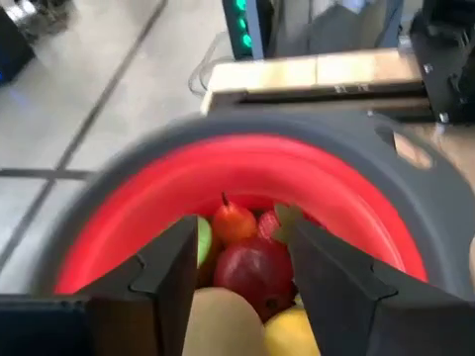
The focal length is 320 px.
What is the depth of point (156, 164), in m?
0.211
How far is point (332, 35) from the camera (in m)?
1.757
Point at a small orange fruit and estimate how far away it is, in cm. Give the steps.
Position in the image: (234, 222)
Endpoints: (221, 243), (244, 207)
Span in pixels = √((244 - 221)² + (243 - 207)²) = 43 px
Physical span ≈ 2.6 cm
Distance = focal length × physical span / span in pixels = 320 × 2.6 / 43 = 19.3 cm
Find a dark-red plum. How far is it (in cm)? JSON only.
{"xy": [251, 272], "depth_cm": 16.6}
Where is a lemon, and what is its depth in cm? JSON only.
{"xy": [289, 334], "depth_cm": 14.6}
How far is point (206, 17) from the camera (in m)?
2.650
